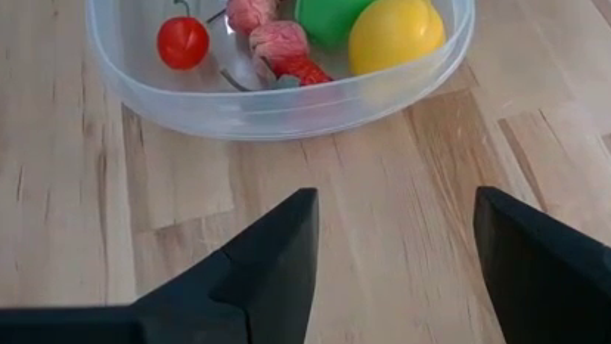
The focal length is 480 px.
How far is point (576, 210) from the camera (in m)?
0.217
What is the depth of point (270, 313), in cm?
6.8
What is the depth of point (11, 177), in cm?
21.3
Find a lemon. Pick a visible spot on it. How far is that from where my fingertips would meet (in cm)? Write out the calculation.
Where the fingertips would meet: at (405, 209), depth ≈ 10.9 cm
Lemon: at (396, 33), depth ≈ 21.3 cm
Forward = object depth − fingertip depth = 21.3 − 10.9 = 10.4 cm
Right of the fingertips ≈ 0.6 cm
Down from the fingertips ≈ -6.0 cm
Straight-line distance = √(forward² + right² + down²) = √(10.4² + 0.6² + (-6.0)²) = 12.0 cm
